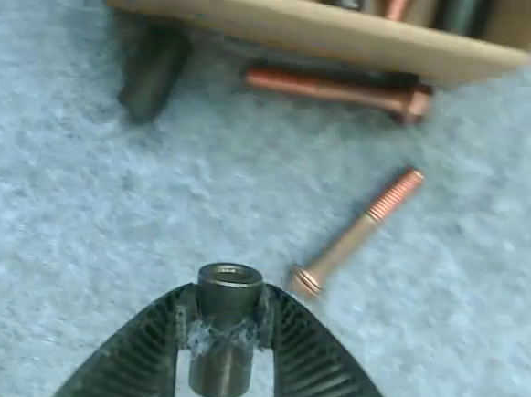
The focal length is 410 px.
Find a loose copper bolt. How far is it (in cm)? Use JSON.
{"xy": [356, 232], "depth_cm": 17.9}
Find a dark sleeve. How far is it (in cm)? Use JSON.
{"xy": [228, 280], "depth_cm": 11.3}
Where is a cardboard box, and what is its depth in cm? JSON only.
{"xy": [313, 30], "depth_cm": 13.4}
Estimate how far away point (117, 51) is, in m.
0.18
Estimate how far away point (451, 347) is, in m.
0.19
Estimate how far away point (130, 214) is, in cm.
19.5
